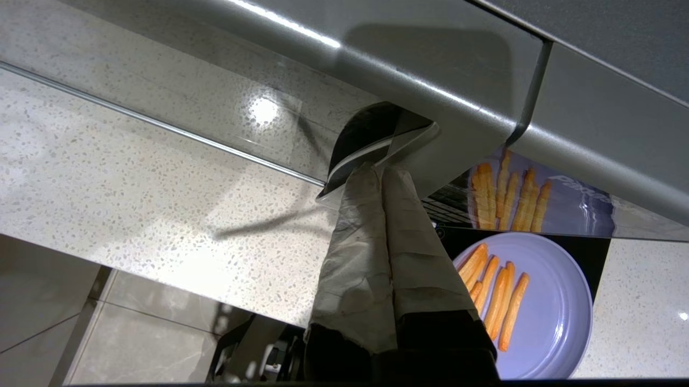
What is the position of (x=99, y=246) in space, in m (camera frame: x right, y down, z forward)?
(-0.234, 0.047, 0.336)

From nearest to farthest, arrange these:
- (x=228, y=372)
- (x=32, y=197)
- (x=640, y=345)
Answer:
(x=32, y=197) < (x=640, y=345) < (x=228, y=372)

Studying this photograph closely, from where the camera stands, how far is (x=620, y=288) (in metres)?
0.440

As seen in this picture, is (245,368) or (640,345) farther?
(245,368)

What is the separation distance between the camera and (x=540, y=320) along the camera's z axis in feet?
1.293

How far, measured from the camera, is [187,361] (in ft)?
3.684

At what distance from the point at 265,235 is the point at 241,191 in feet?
0.169

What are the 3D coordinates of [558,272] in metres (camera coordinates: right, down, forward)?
(0.244, 0.085, 0.397)

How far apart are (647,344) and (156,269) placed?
592 millimetres

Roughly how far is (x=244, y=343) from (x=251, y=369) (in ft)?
0.236

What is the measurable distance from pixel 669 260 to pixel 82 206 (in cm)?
68.9

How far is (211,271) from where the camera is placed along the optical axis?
353mm

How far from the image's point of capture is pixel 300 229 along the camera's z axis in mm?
372

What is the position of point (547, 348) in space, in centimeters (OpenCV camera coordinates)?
(22.8, 16.9, 39.0)

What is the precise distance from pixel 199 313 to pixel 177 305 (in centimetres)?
7.4

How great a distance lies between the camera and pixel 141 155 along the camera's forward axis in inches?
13.69

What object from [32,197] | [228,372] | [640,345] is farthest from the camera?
[228,372]

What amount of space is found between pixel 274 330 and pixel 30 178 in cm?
73.1

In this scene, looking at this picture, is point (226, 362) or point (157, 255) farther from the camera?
point (226, 362)

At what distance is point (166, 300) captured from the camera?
1.119 metres

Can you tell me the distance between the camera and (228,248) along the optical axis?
1.175 ft

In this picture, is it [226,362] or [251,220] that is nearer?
[251,220]

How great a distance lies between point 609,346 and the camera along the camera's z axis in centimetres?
43.5
